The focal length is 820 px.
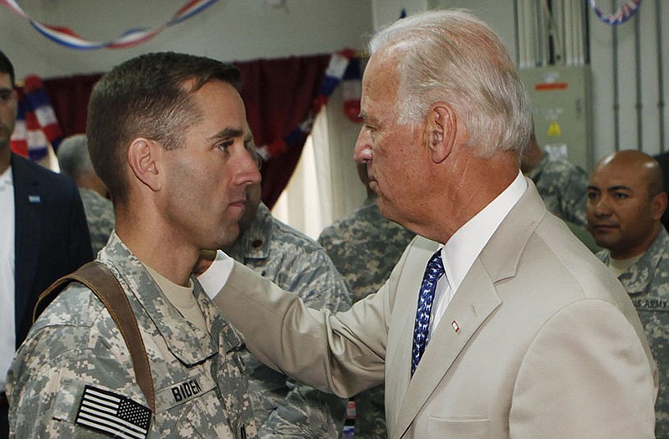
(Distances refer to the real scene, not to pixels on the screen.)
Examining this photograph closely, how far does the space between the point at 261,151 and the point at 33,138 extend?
85.5 inches

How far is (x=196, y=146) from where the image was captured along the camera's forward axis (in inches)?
64.3

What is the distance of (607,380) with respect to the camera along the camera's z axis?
4.45ft

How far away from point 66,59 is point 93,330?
703 cm

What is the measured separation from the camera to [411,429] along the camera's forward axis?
64.8 inches

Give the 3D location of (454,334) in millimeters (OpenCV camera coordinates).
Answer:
(232, 221, 1586)

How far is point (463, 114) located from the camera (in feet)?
5.19

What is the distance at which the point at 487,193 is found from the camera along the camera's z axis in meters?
1.64

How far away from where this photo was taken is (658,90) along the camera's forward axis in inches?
234

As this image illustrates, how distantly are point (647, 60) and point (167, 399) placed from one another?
17.7 ft

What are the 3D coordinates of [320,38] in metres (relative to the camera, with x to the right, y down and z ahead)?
(-0.13, -1.65, 7.50)

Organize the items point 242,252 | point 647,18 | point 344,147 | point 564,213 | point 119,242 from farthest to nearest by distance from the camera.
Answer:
point 344,147, point 647,18, point 564,213, point 242,252, point 119,242

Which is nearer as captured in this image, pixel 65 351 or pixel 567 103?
pixel 65 351

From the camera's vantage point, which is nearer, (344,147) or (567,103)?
(567,103)

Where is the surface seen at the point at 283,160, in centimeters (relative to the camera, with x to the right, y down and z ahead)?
(-47, -54, 757)

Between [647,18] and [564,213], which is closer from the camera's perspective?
[564,213]

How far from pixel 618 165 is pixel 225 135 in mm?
2537

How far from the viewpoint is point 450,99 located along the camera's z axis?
5.18 feet

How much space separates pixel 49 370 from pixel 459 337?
74 cm

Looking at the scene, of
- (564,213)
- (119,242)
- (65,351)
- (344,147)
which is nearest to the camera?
(65,351)

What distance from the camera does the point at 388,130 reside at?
5.43 feet

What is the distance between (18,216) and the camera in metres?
2.85

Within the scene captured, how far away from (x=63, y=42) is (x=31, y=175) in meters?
3.56
